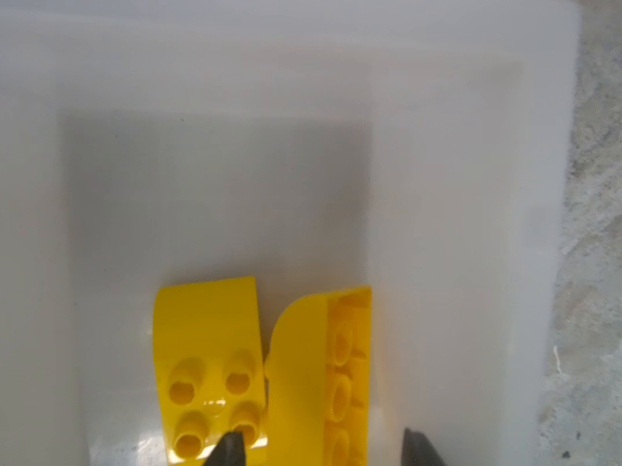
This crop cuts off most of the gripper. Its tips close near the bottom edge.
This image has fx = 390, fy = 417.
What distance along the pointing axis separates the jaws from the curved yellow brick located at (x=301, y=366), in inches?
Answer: Approximately 0.9 in
